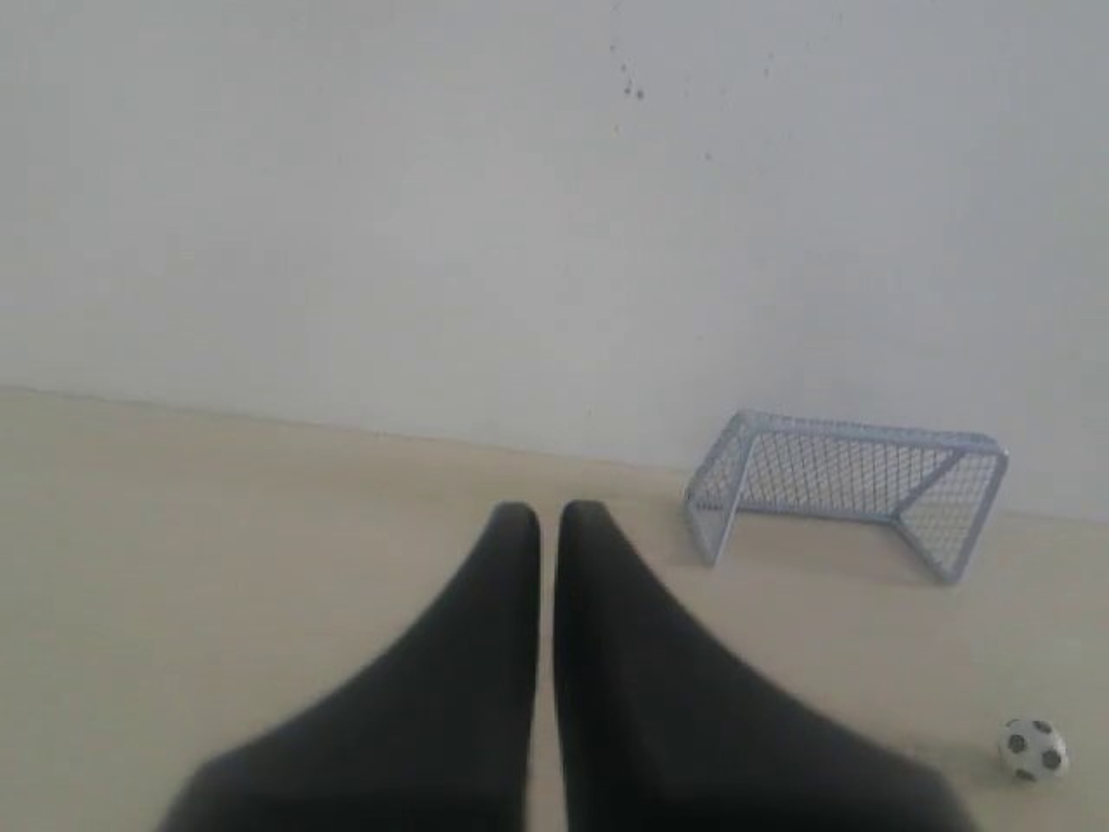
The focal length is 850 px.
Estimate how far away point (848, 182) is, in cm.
66.7
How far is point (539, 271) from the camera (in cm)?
68.9
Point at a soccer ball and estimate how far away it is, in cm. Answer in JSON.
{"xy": [1030, 746], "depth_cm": 49.6}
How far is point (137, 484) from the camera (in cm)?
62.4
